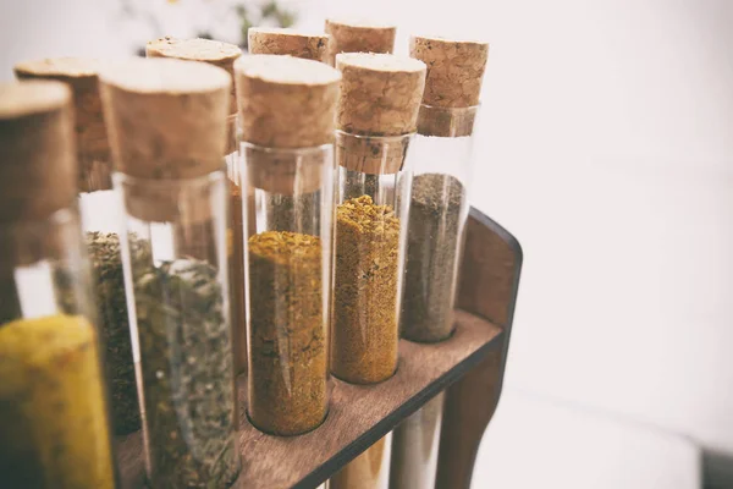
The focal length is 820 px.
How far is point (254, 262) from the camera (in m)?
0.22
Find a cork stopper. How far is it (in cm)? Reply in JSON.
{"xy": [165, 126], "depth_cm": 17.6}
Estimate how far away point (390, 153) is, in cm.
23.5
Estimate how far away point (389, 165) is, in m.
0.24
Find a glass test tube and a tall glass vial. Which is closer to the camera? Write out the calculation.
Glass test tube: at (171, 272), depth ~ 19.5 cm
Tall glass vial: at (290, 235), depth ~ 22.2 cm
Depths: 19.5 < 22.2
Closer to the camera: glass test tube
